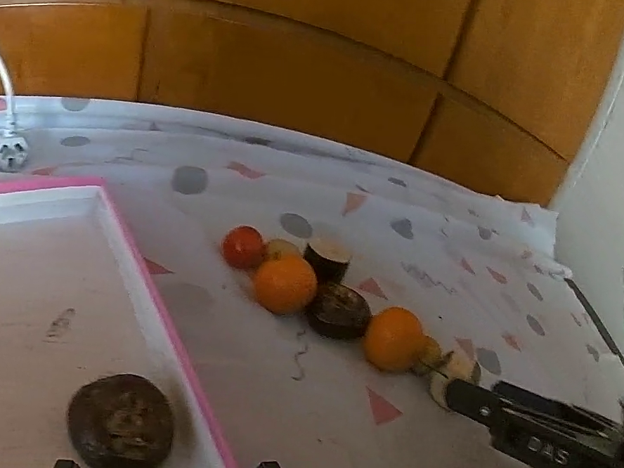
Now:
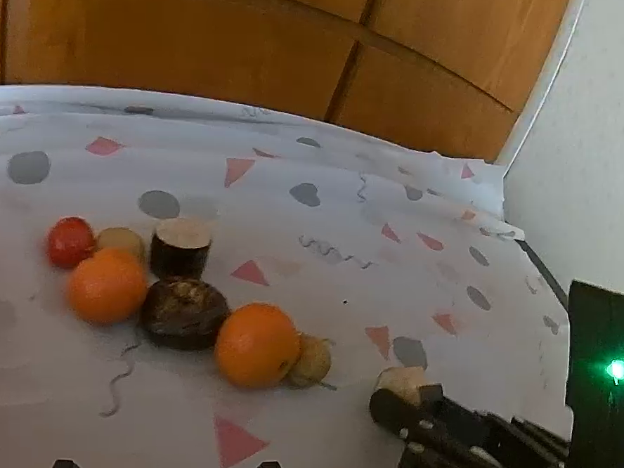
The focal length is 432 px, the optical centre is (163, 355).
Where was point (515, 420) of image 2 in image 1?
[574, 406]
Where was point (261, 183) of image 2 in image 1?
[368, 215]
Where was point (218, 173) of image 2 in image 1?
[338, 204]
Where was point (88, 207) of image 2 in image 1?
[243, 220]
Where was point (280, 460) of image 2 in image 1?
[412, 426]
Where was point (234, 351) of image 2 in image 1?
[383, 341]
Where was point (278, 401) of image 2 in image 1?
[406, 383]
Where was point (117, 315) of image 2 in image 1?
[292, 307]
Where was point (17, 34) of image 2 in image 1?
[156, 58]
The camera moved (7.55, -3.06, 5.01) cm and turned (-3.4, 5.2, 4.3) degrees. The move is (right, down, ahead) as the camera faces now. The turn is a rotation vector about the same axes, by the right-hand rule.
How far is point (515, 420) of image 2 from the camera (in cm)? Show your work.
In image 1: (574, 406)
Lens distortion: too large to triangulate
Depth ≈ 17.0 cm
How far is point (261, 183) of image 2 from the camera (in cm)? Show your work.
In image 1: (368, 215)
Lens distortion: too large to triangulate
Depth ≈ 33.0 cm
